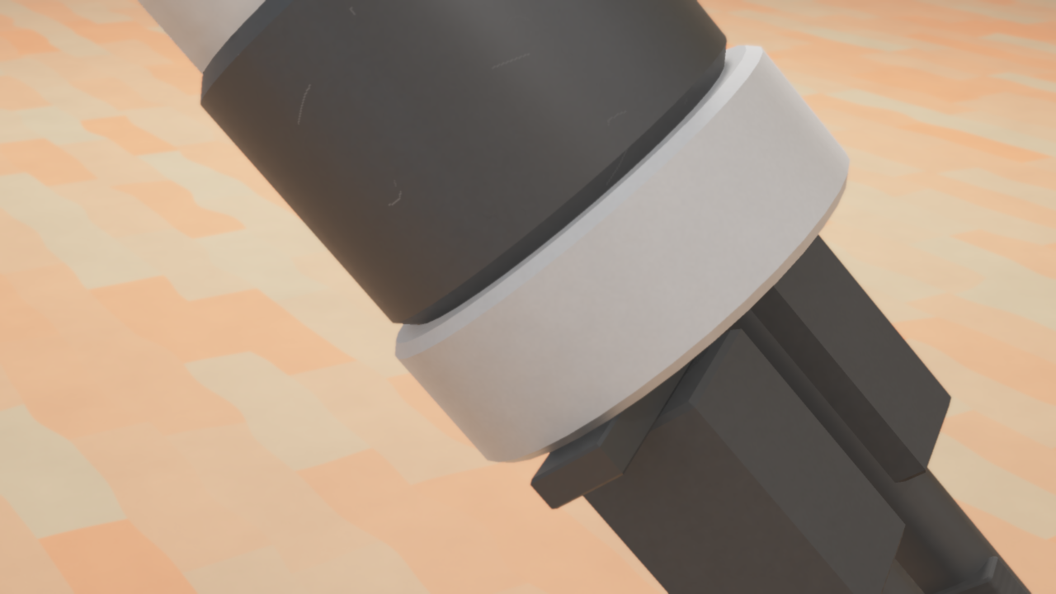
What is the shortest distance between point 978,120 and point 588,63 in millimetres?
1284

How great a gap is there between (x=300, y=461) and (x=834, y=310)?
19.96 inches

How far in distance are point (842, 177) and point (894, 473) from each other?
0.191 ft

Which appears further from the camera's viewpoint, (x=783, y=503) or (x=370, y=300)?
(x=370, y=300)

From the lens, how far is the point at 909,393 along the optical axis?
260mm

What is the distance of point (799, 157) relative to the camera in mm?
221

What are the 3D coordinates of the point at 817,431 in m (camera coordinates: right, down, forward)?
(0.046, 0.021, 0.237)

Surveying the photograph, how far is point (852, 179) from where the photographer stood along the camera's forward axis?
121.9 centimetres

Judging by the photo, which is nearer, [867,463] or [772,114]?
[772,114]

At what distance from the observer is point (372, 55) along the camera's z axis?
0.678 feet

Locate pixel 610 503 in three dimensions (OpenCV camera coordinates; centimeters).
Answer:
(1.3, 3.3, 23.6)

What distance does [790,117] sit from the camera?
0.737 feet

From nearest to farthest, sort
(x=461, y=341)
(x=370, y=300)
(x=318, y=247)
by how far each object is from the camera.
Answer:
(x=461, y=341)
(x=370, y=300)
(x=318, y=247)

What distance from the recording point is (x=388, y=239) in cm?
21.9

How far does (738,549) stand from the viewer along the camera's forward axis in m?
0.23

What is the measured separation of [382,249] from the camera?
0.22m

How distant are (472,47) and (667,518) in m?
0.08

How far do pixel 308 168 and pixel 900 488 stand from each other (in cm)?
11.5

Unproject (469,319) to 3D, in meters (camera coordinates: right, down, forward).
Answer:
(-0.009, 0.003, 0.216)

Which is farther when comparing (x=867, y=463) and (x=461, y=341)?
(x=867, y=463)

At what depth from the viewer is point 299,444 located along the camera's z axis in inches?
29.42

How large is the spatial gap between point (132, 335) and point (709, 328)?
71.3cm

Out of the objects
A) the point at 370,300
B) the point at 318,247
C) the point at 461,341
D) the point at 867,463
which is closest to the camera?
the point at 461,341
